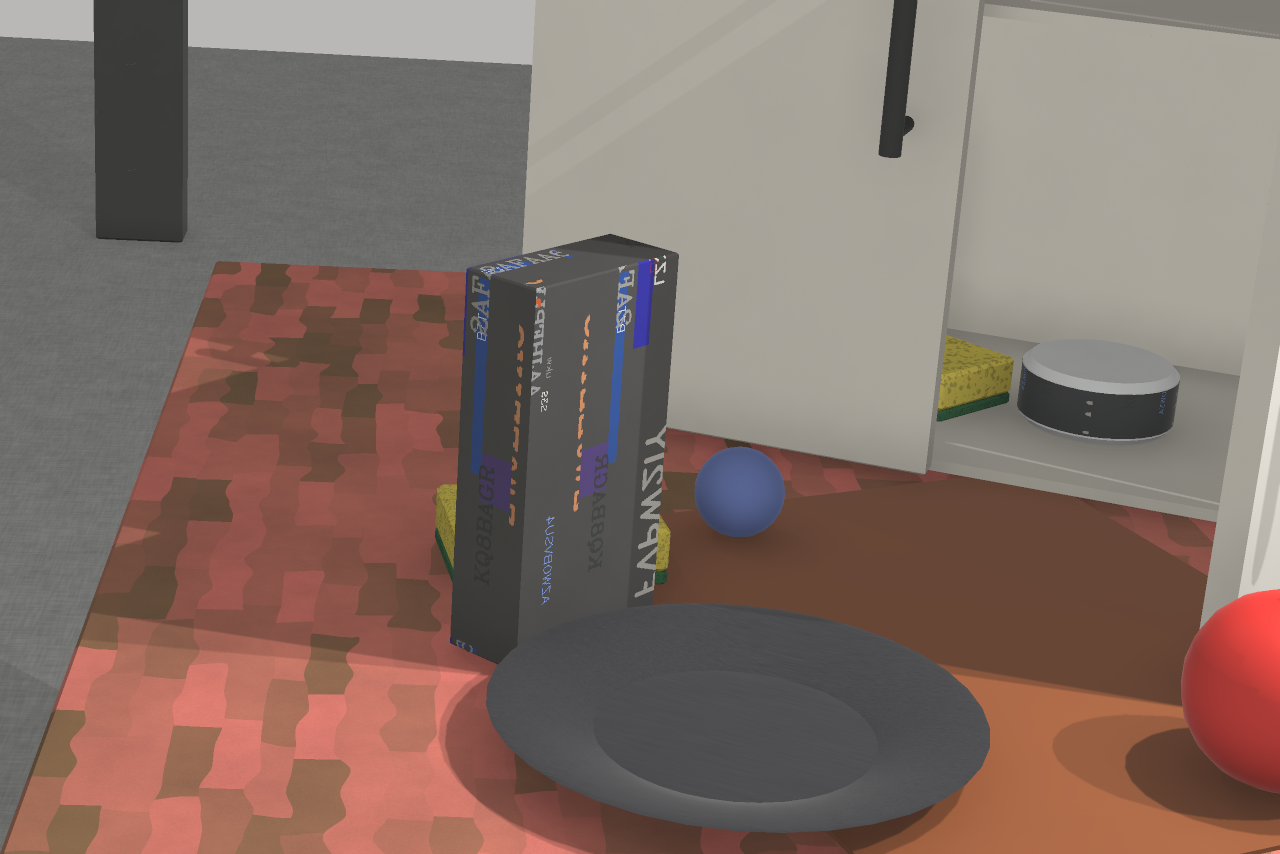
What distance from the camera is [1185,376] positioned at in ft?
4.55

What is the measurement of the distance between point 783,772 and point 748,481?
0.23m

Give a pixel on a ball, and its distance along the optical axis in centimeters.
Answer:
(739,492), 109.7 centimeters

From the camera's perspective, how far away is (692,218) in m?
1.21

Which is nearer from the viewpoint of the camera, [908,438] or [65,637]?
[908,438]

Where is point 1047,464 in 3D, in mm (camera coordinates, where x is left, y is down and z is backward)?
(-212, 19, -1229)

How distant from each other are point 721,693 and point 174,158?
305.2cm

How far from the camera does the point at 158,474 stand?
115.4cm

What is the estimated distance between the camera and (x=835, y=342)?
1.21 metres

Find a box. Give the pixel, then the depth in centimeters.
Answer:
(560,438), 94.8 centimeters

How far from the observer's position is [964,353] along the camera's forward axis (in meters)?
1.31

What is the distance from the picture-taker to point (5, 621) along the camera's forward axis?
2.49 metres

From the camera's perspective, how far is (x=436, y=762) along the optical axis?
894 millimetres

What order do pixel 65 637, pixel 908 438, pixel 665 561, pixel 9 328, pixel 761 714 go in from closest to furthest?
pixel 761 714, pixel 665 561, pixel 908 438, pixel 65 637, pixel 9 328

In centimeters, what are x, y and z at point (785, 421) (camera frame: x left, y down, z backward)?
(-7.6, -0.3, -123.0)

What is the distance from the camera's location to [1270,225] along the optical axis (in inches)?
35.99

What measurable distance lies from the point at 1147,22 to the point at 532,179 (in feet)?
1.06

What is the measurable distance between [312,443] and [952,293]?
0.44 metres

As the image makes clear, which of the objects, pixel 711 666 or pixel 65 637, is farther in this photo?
pixel 65 637
